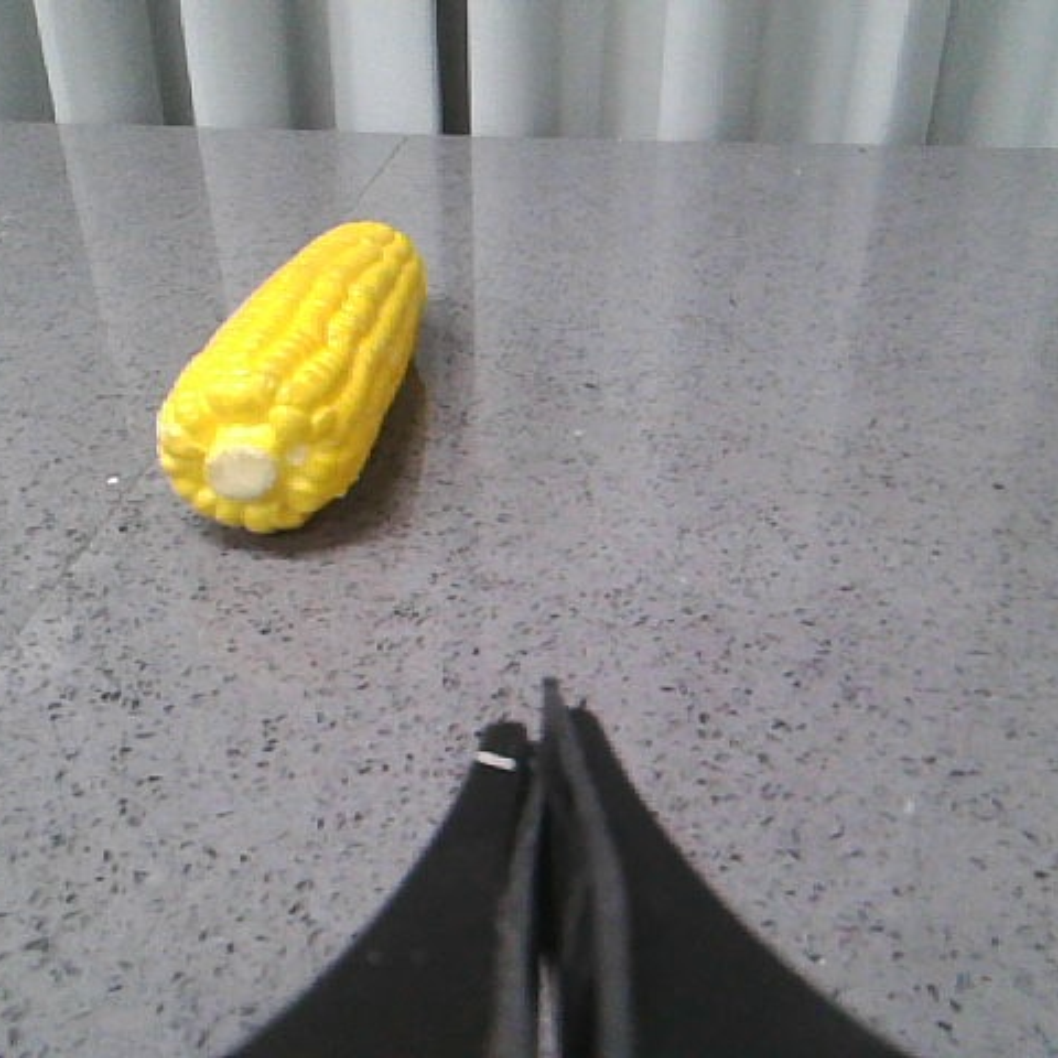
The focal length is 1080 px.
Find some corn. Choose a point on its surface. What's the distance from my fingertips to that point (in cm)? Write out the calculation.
Where the fingertips would meet: pixel (554, 801), depth: about 11.7 cm
Corn: pixel (294, 375), depth: about 25.4 cm
Forward = object depth - fingertip depth = 25.4 - 11.7 = 13.7 cm
Right of the fingertips: about -5.7 cm
Down from the fingertips: about -6.2 cm
Distance = sqrt(forward^2 + right^2 + down^2) = sqrt(13.7^2 + (-5.7)^2 + (-6.2)^2) = 16.1 cm
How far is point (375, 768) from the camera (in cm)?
20.6
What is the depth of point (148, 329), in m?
0.39
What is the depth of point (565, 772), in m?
0.10
